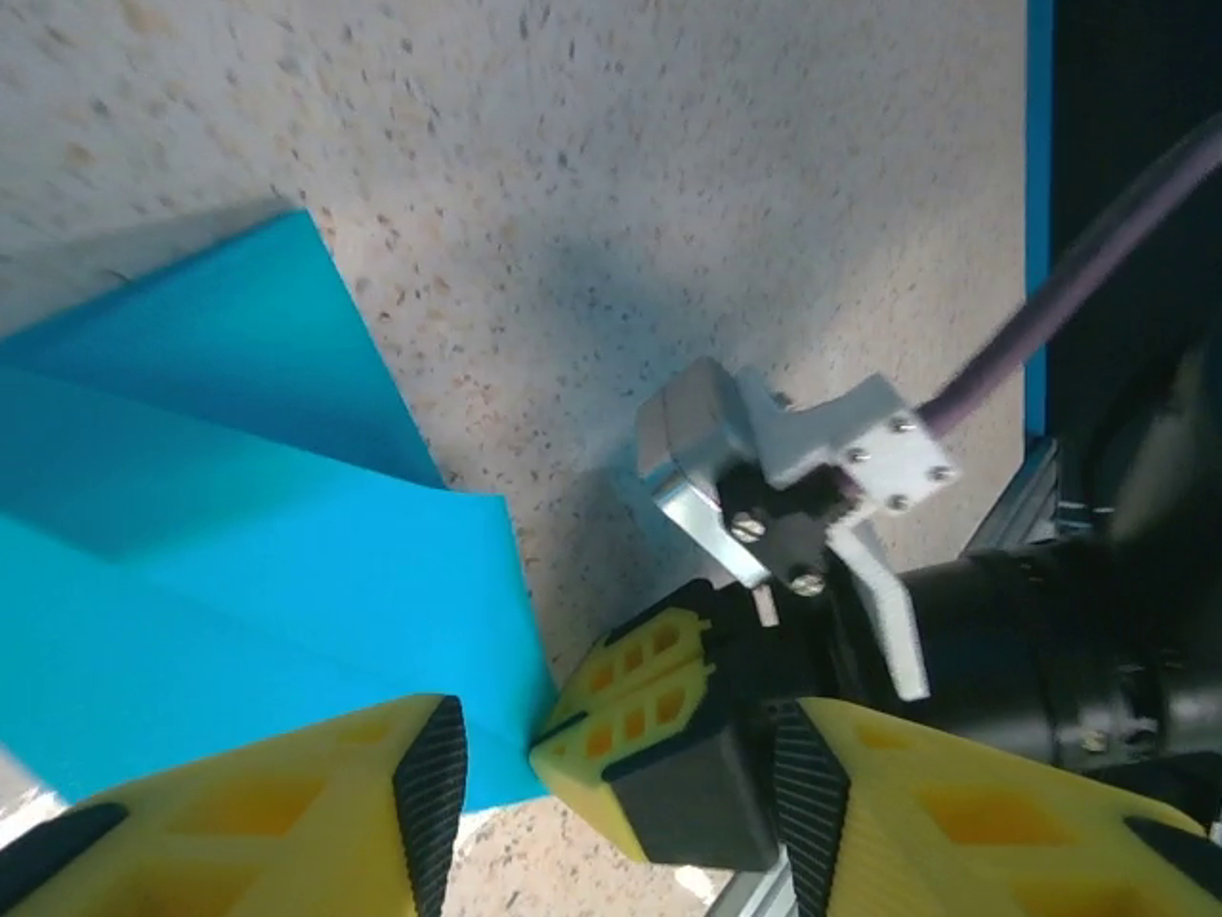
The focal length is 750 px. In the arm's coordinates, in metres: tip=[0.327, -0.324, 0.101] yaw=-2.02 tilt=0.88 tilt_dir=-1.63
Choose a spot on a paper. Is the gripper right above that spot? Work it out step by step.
Paper: at (226, 530)
Going straight down, the gripper lands at: (321, 584)
Error right in the picture ≈ -0.016 m
Error up in the picture ≈ 0.013 m
Picture right, in the arm's axes = (cos(yaw), sin(yaw)) = (cos(-2.02), sin(-2.02)) = (-0.434, -0.901)
Picture up, in the arm's axes = (-sin(yaw), cos(yaw)) = (0.901, -0.434)
Move = error right * picture right + error up * picture up = -0.016 * (-0.434, -0.901) + 0.013 * (0.901, -0.434) = (0.019, 0.009) m
Target = tip + move = (0.327, -0.324) + (0.019, 0.009) = (0.346, -0.315) m
Distance to move = sqrt(0.019^2 + 0.009^2) = 0.021 m
Lined up (within 0.02 m)? 0.021 >= 0.02, so no
